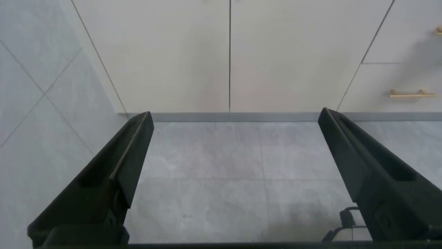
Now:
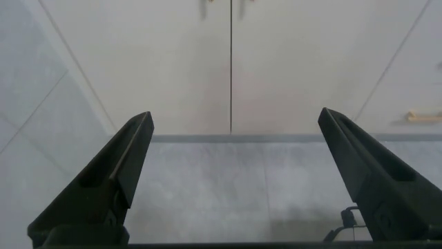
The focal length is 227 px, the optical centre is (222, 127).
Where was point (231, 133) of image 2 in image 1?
[229, 111]
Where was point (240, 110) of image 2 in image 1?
[238, 87]
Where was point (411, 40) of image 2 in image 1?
[389, 20]
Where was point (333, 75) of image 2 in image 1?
[321, 52]
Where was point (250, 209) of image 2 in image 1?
[246, 179]
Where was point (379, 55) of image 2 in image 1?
[361, 34]
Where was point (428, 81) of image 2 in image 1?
[406, 59]
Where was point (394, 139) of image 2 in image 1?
[380, 119]
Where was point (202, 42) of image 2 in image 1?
[203, 20]
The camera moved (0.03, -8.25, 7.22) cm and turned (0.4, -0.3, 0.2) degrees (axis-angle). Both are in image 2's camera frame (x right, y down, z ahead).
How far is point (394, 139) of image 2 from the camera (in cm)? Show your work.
Same point in image 1: (380, 119)
Lens distortion: small
Without the rotation = (380, 119) rotated by (-0.4, 0.3, -0.2) degrees = (382, 120)
Disparity in y = 120 - 139 = -19 px
Pixels from centre = 120 - 127 = -7 px
Depth = (focal length · move down - pixels from centre · move ahead) / disparity = (227 · (-8.25) - (-7) · 7.22) / (-19) = (-1872.75 - (-50.54)) / (-19) = -1822.21 / (-19) = 95.9 cm
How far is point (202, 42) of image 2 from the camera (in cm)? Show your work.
Same point in image 1: (203, 20)
Lens distortion: small
Without the rotation = (203, 20) rotated by (-0.4, 0.3, -0.2) degrees = (204, 22)
Disparity in y = 22 - 42 = -20 px
Pixels from centre = 22 - 127 = -105 px
Depth = (focal length · move down - pixels from centre · move ahead) / disparity = (227 · (-8.25) - (-105) · 7.22) / (-20) = (-1872.75 - (-758.1)) / (-20) = -1114.65 / (-20) = 55.7 cm
